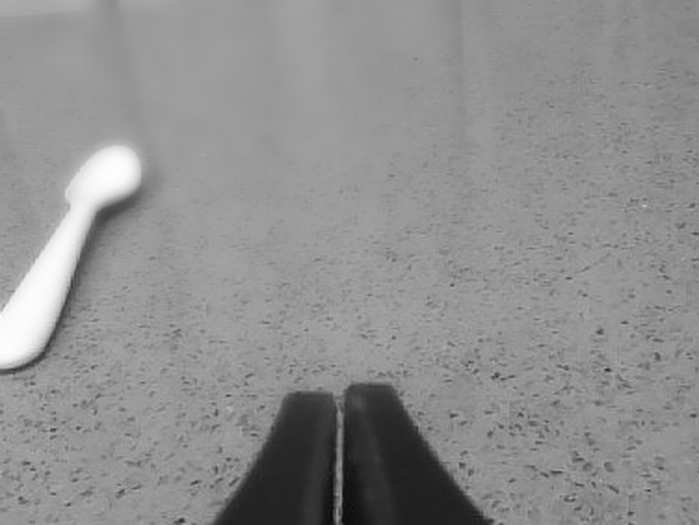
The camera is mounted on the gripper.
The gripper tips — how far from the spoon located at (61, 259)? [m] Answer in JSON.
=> {"value_m": 0.260}
